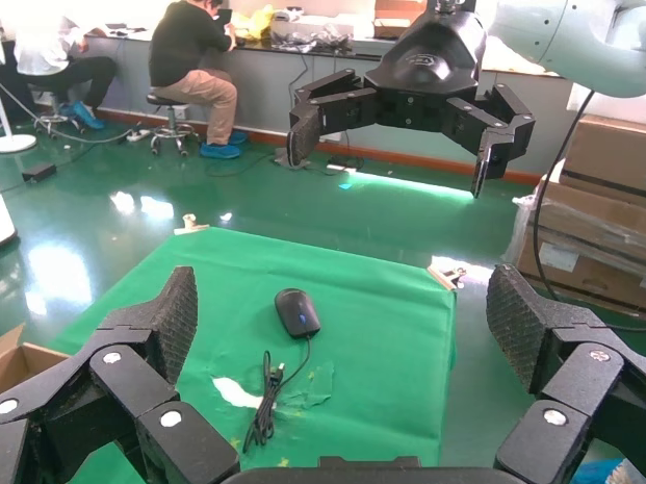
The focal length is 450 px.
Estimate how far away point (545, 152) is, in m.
2.903
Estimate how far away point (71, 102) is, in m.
3.868
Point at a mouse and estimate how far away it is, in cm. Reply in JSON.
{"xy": [296, 312], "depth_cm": 72.7}
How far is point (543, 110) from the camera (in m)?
2.795
